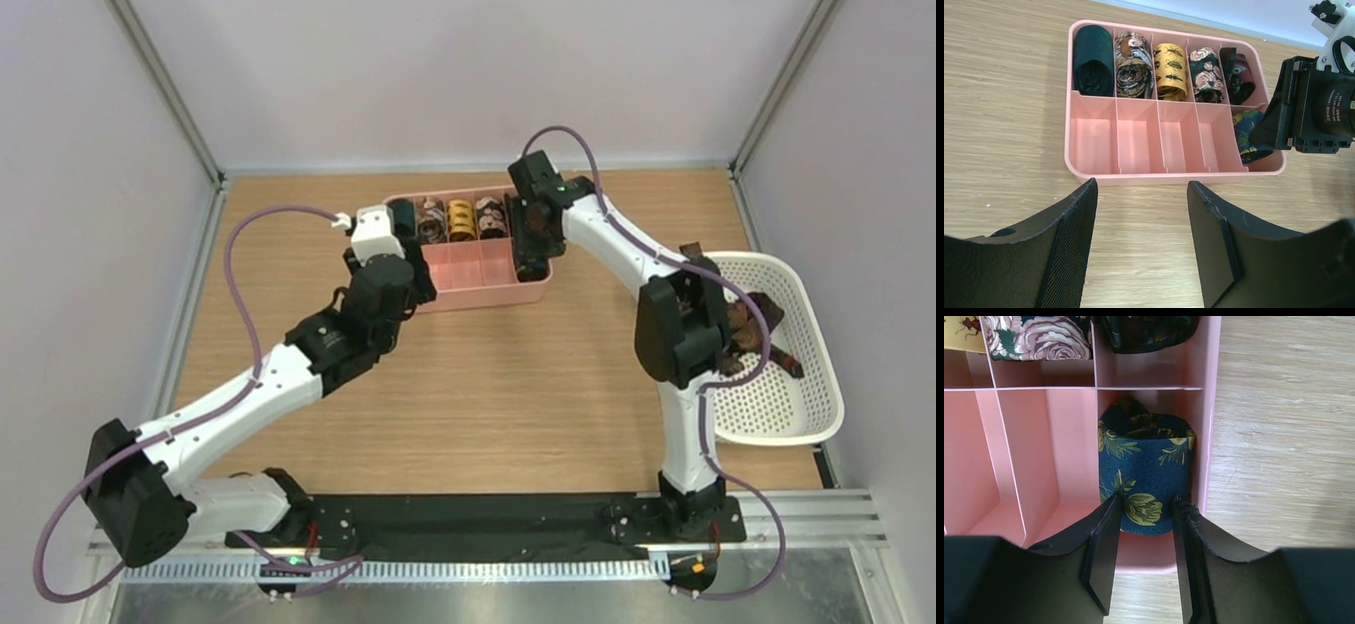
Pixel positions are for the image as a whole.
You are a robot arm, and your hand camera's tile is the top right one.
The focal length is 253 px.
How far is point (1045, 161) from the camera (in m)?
0.362
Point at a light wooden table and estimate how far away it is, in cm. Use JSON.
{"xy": [1008, 128], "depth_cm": 36.6}
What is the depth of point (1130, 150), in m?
0.399
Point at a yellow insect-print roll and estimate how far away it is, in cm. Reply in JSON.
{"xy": [1170, 70], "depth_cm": 37.7}
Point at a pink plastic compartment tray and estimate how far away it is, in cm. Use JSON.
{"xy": [1175, 176], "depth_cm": 31.9}
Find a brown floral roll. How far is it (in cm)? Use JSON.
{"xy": [1133, 64], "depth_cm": 36.0}
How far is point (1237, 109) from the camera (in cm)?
40.0
